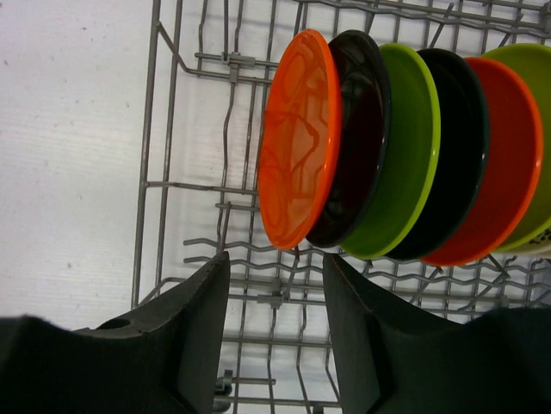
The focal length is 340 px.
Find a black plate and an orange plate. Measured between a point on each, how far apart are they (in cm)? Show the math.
Black plate: pixel (356, 55), depth: about 19.9 cm
Orange plate: pixel (301, 140), depth: about 21.4 cm
Gap across the image: about 5.7 cm
Depth gap = 21.4 - 19.9 = 1.5 cm
Straight-line distance = sqrt(gap across the image^2 + depth gap^2) = sqrt(5.7^2 + 1.5^2) = 5.9 cm
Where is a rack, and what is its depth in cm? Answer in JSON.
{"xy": [276, 360], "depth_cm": 32.8}
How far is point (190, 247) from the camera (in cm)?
31.3
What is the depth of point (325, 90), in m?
0.18
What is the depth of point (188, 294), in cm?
9.6
